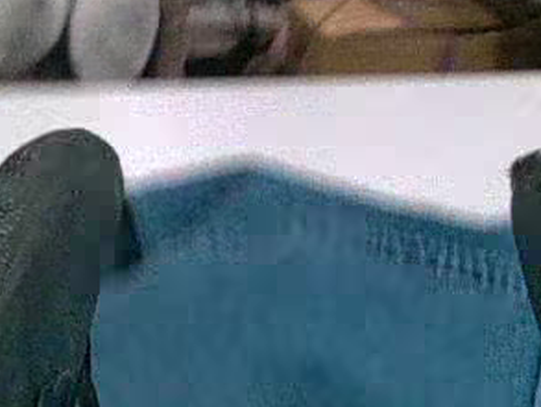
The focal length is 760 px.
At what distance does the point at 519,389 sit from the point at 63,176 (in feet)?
0.40

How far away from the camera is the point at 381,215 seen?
236mm

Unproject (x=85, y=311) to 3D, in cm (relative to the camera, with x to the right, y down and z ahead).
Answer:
(-2.1, 1.2, 8.6)

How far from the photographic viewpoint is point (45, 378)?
0.07 m

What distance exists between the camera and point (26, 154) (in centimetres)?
8.8

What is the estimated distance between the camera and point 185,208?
248 mm

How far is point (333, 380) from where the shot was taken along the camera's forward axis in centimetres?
16.5

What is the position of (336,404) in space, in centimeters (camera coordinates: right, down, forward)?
(1.3, 4.1, 15.9)

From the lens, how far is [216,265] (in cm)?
21.3

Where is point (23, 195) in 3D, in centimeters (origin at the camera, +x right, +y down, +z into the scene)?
(-2.6, -0.1, 7.8)

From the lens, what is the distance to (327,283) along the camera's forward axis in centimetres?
20.0

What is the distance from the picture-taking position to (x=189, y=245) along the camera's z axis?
0.23 metres

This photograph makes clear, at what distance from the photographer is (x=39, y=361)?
0.07 meters
